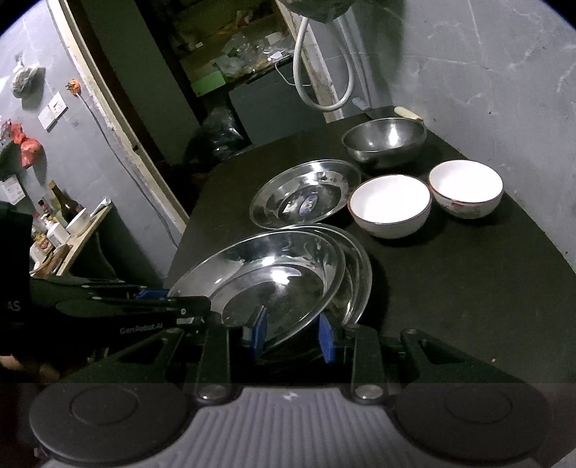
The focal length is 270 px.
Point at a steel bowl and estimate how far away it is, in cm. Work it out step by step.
Location: (309, 192)
Opposite edges: (249, 212), (360, 175)
Span in pixels = √((360 − 249)² + (212 − 175)²) = 117 px
Real span ≈ 15.5 cm
Distance from the camera = focal length × real span / span in pixels = 270 × 15.5 / 117 = 35.8 cm
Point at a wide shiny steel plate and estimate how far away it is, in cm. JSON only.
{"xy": [230, 277], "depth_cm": 24.3}
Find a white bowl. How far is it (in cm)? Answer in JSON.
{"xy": [391, 207], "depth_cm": 26.3}
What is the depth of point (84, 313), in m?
0.116
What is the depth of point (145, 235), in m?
1.067
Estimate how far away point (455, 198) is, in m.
0.247
